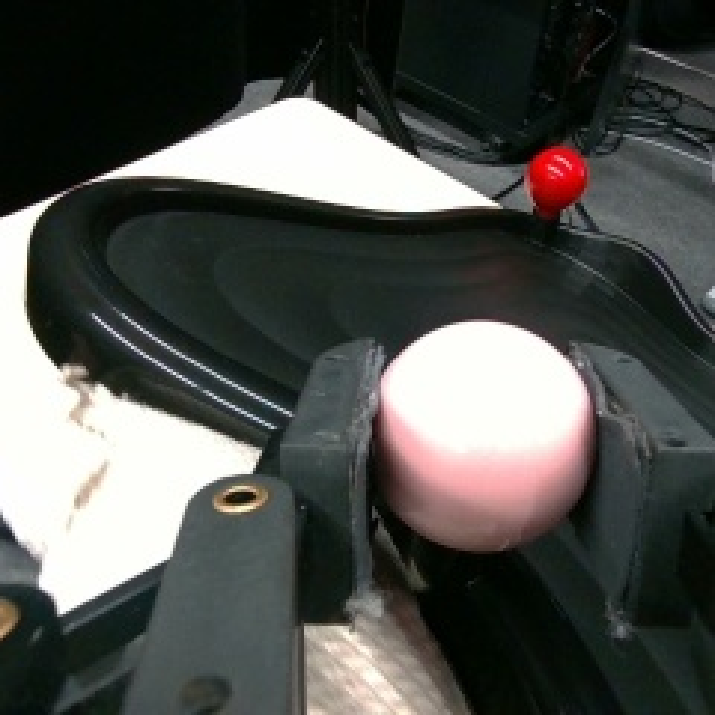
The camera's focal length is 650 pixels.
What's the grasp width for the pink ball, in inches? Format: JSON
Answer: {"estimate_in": 1.1}
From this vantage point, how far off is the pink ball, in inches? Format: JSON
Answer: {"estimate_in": 3.2}
